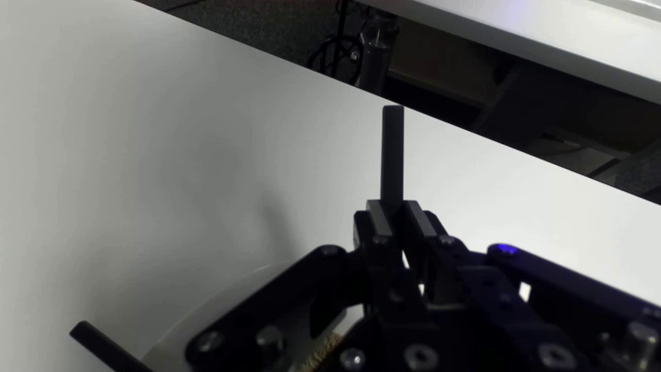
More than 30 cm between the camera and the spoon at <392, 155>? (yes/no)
No.

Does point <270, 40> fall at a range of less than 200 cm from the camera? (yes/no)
Yes.

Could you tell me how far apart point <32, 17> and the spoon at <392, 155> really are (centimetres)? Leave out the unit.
43.3

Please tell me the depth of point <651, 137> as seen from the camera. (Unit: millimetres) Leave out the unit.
585

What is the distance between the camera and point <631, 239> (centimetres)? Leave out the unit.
28.5

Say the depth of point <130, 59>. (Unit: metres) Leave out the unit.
0.354

